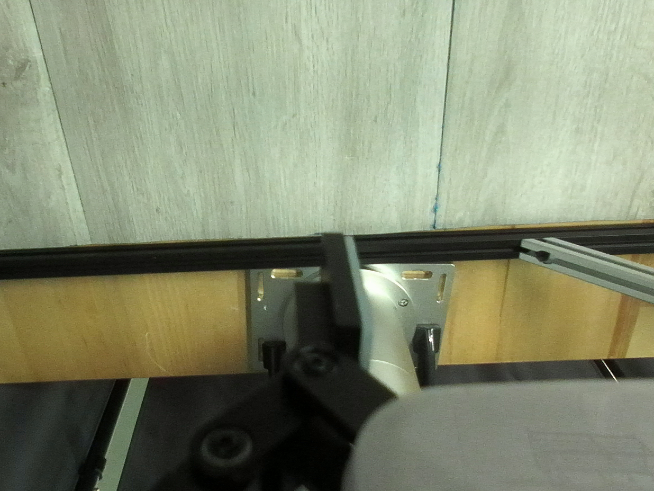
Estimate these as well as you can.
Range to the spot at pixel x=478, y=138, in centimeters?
The camera is 47.7 centimeters from the spot at pixel x=478, y=138.

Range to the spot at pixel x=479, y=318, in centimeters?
The camera is 56.3 centimeters from the spot at pixel x=479, y=318.

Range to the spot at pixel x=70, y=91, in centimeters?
The camera is 43.7 centimeters from the spot at pixel x=70, y=91.

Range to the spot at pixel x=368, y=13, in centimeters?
The camera is 42.6 centimeters from the spot at pixel x=368, y=13.

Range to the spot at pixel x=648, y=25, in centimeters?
The camera is 44.4 centimeters from the spot at pixel x=648, y=25.

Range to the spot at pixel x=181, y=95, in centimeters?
The camera is 44.4 centimeters from the spot at pixel x=181, y=95.

